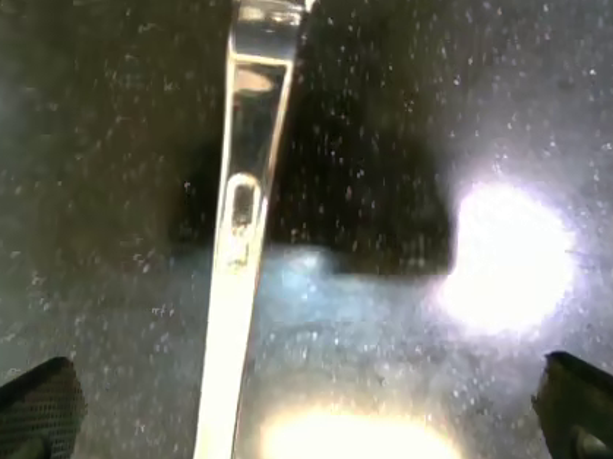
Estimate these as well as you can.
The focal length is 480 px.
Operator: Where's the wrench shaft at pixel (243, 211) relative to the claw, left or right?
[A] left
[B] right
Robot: [A] left
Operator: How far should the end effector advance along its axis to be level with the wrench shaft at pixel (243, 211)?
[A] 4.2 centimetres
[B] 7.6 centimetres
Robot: [A] 4.2 centimetres
